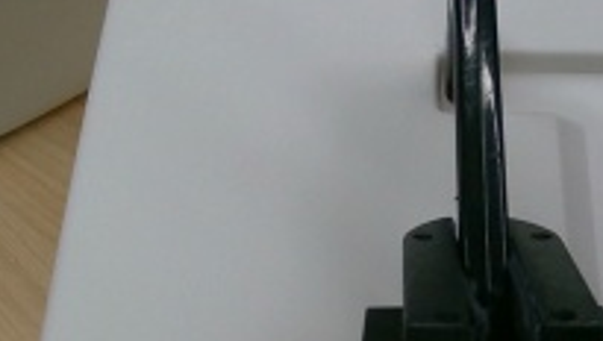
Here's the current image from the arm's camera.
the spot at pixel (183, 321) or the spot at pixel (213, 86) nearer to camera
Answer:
the spot at pixel (183, 321)
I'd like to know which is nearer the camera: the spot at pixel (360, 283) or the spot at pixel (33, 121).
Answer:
the spot at pixel (360, 283)
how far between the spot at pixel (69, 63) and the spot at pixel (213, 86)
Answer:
148 millimeters
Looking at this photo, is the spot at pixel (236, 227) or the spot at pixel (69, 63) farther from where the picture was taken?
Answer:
the spot at pixel (69, 63)
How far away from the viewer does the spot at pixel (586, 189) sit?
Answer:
144 millimeters
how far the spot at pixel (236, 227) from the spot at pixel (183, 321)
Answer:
23 millimeters
